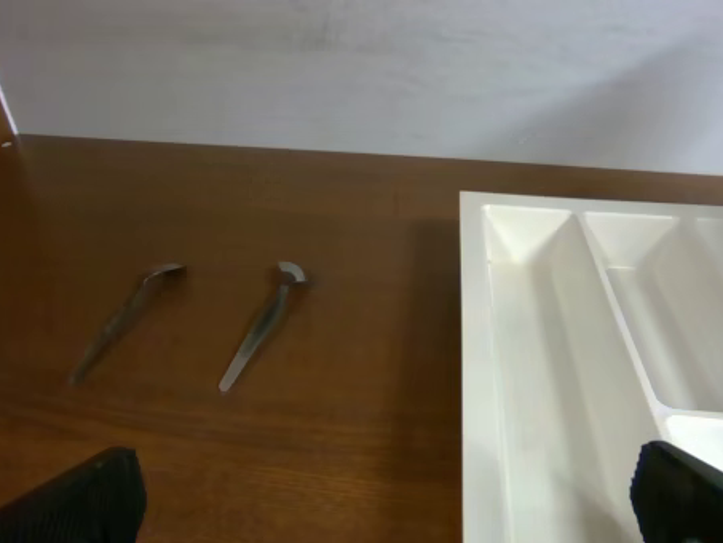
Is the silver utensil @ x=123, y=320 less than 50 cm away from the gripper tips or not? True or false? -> True.
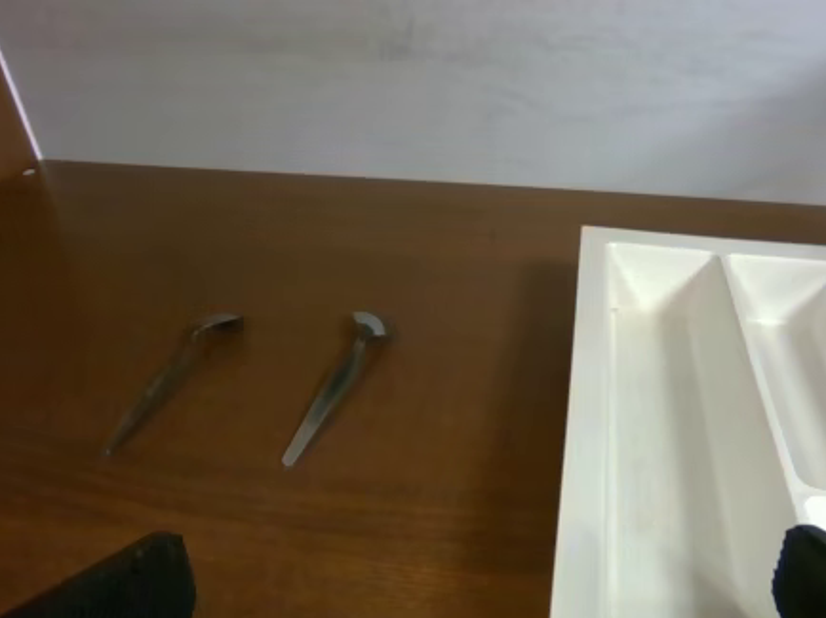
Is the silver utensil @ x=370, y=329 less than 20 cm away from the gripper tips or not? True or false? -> False.
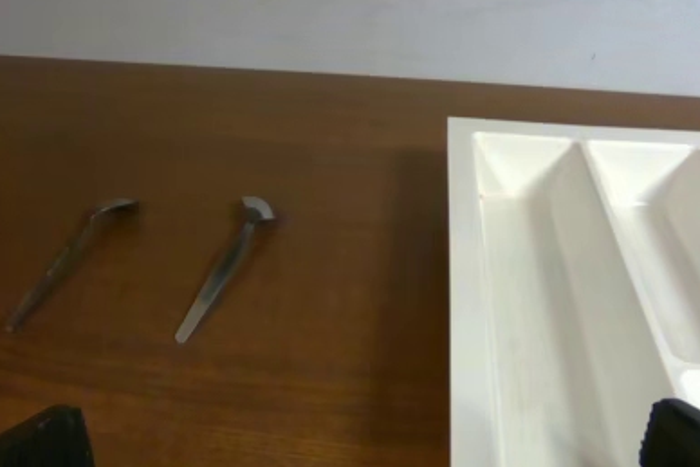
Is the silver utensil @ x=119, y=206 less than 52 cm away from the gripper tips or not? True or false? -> True.
